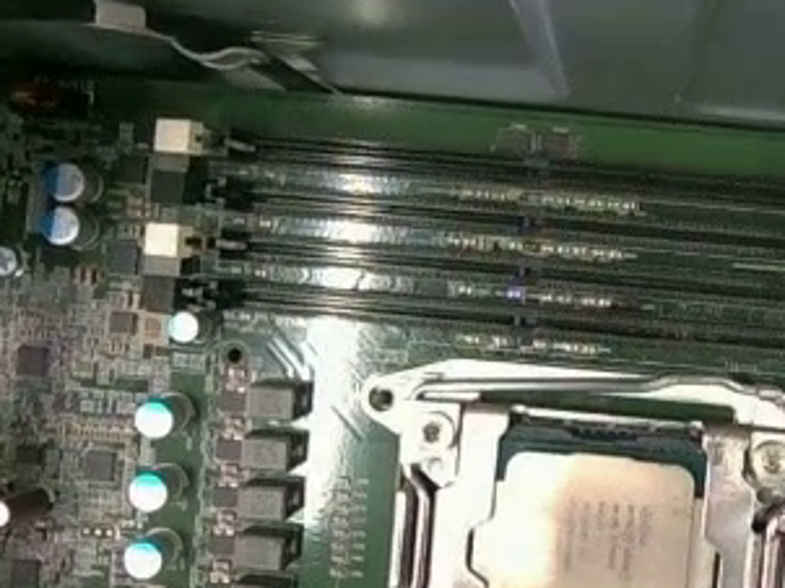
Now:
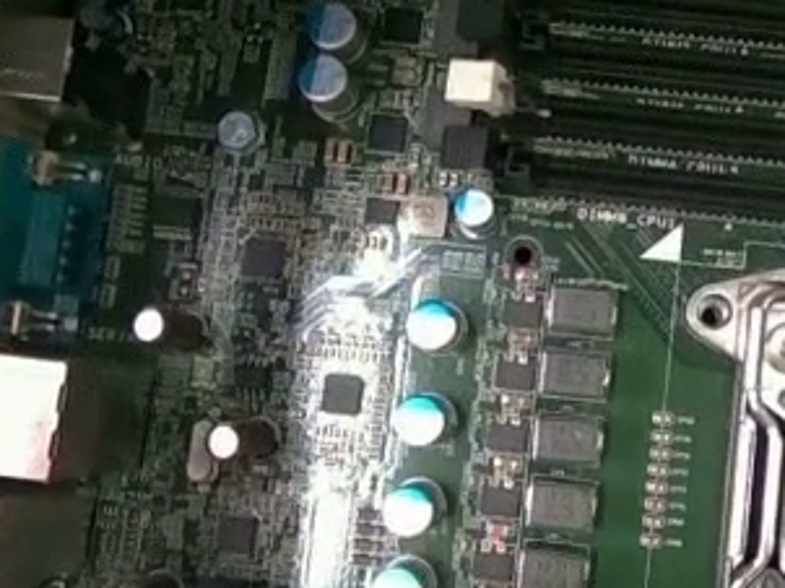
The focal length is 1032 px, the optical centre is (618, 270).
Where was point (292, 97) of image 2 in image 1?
[44, 234]
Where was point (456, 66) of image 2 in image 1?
[149, 227]
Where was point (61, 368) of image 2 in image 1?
out of view
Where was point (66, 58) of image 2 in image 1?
out of view
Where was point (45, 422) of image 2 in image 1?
out of view
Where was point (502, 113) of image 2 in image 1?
[199, 255]
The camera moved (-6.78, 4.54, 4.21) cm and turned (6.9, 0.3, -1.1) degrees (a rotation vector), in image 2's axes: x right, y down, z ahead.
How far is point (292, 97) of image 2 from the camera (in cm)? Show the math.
Match in image 1: (44, 234)
Lens distortion: small
Without the rotation = (44, 234) rotated by (-6.9, -0.3, 1.1) degrees = (35, 347)
Parallax in x = 35 - 292 = -257 px
Pixels from centre = 35 - 618 = -583 px
Depth = (focal length * move right - pixels from centre * move ahead) / parallax = (1032 * (-6.78) - (-583) * 4.21) / (-257) = (-6996.96 - (-2454.43)) / (-257) = -4542.53 / (-257) = 17.7 cm
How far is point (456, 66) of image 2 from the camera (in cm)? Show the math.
Match in image 1: (149, 227)
Lens distortion: small
Without the rotation = (149, 227) rotated by (-6.9, -0.3, 1.1) degrees = (141, 342)
Parallax in x = 141 - 456 = -315 px
Pixels from centre = 141 - 618 = -477 px
Depth = (focal length * move right - pixels from centre * move ahead) / parallax = (1032 * (-6.78) - (-477) * 4.21) / (-315) = (-6996.96 - (-2008.17)) / (-315) = -4988.79 / (-315) = 15.8 cm
